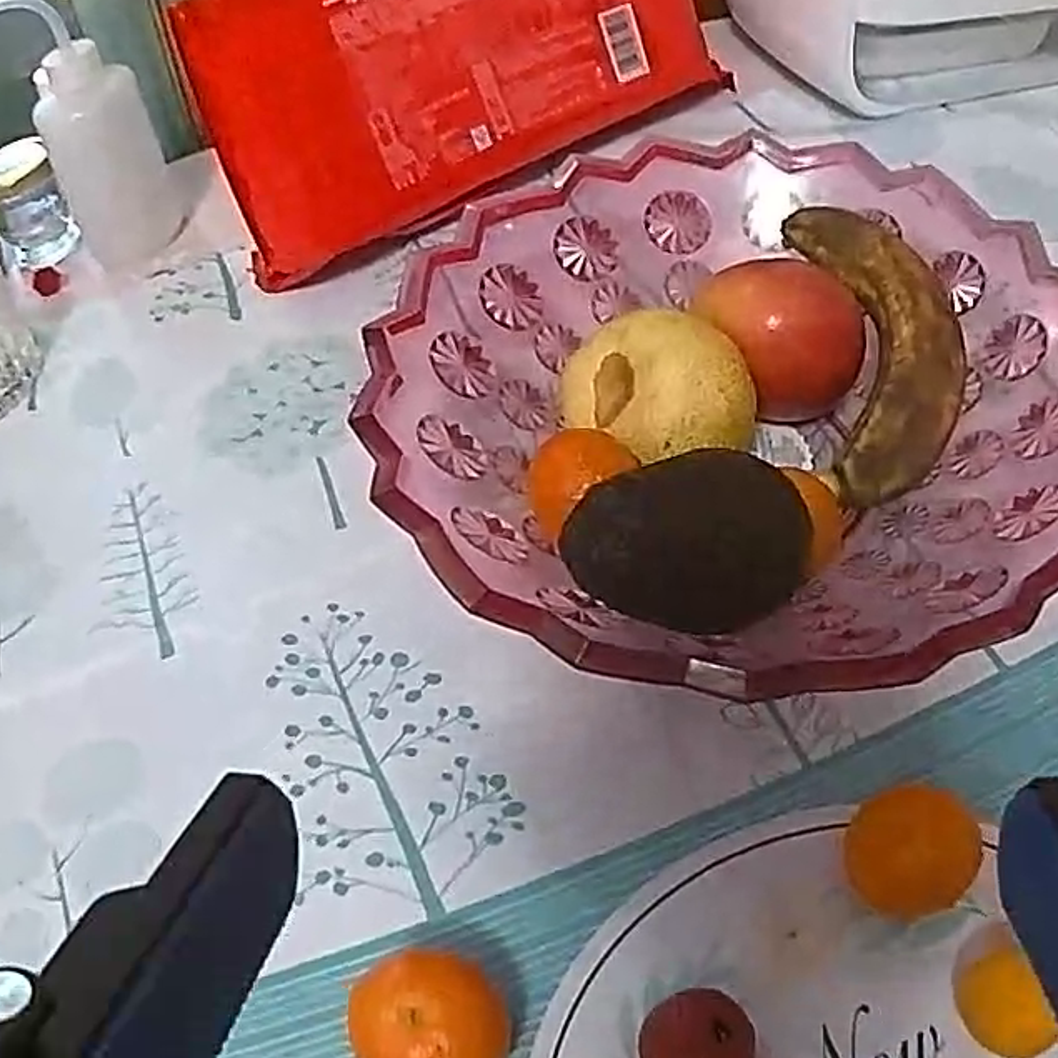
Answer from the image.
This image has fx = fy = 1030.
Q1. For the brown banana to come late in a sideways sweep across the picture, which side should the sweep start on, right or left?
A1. left

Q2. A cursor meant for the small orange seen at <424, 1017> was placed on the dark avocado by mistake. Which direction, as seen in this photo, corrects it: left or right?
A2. left

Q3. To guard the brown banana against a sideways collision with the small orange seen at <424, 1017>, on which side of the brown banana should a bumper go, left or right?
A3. left

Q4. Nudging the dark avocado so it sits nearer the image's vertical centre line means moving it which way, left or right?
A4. left

